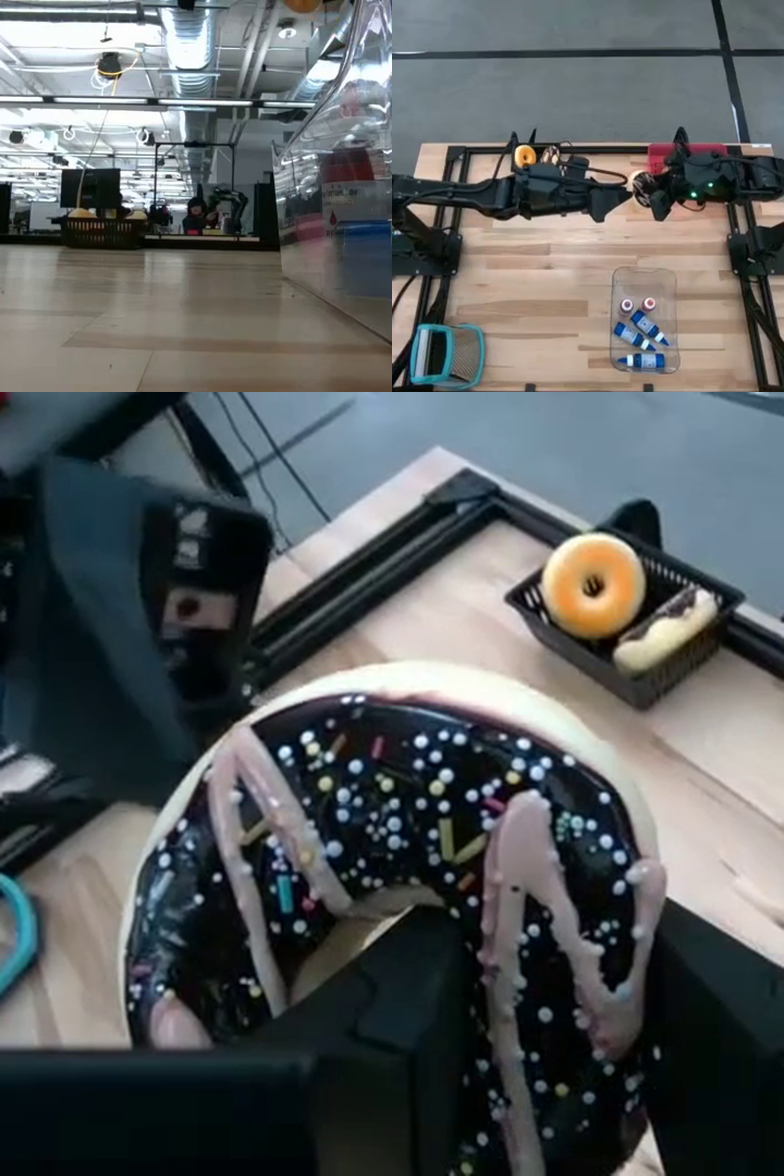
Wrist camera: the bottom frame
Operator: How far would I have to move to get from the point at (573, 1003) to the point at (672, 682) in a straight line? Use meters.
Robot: Straight line: 0.488 m.
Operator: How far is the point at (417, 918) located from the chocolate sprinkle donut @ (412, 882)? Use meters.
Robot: Looks like 0.006 m.
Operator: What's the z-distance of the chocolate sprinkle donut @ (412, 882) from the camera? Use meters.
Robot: 0.086 m.
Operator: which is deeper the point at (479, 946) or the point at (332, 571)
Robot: I think the point at (332, 571).
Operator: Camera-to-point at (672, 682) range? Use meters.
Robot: Looks like 0.517 m.
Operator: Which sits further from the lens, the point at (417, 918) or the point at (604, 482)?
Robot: The point at (604, 482) is the farther one.
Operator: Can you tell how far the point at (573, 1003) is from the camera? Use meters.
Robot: That's 0.081 m.
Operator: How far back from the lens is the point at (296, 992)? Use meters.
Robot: 0.092 m from the camera.
